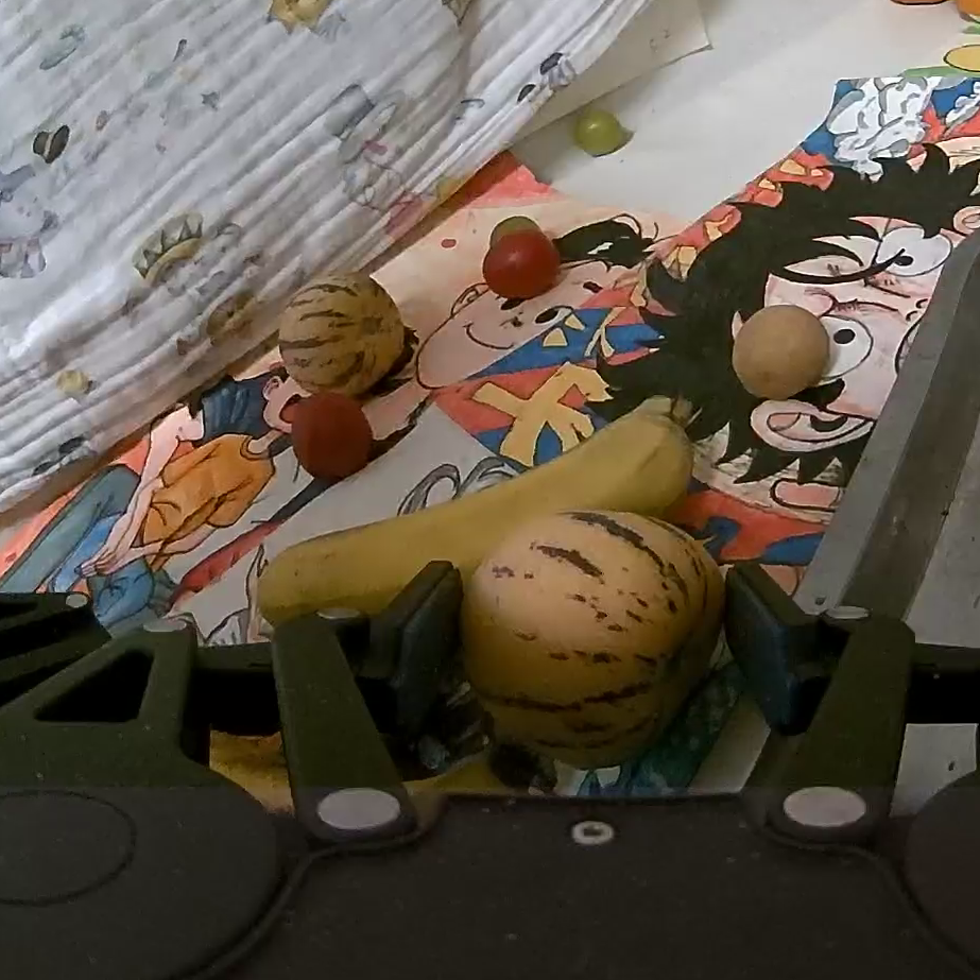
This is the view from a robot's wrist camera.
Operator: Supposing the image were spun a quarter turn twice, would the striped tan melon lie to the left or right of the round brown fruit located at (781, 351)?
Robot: Right.
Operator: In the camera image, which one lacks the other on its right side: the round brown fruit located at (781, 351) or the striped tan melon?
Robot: The round brown fruit.
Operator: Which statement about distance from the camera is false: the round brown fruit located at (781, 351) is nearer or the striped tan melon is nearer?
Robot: The round brown fruit is nearer.
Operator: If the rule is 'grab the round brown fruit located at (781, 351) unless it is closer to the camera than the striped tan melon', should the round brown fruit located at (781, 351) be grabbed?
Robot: Yes.
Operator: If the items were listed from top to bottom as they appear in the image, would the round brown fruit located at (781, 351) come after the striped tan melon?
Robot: No.
